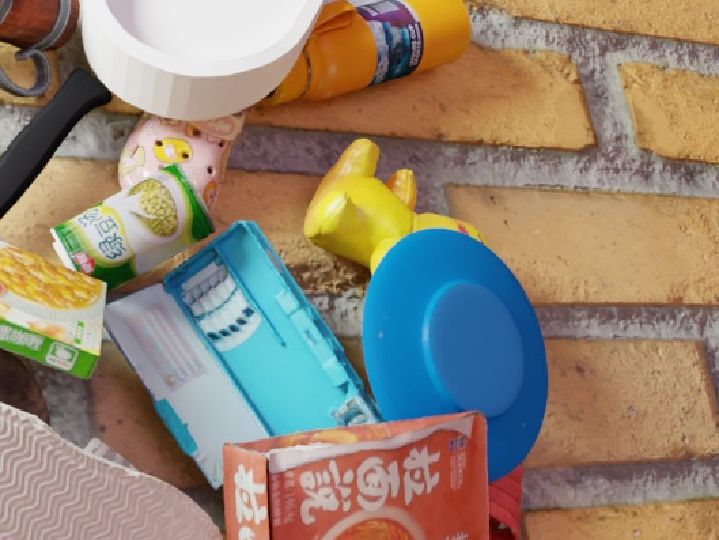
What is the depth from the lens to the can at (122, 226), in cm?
100.7
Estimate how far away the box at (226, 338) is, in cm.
102.6
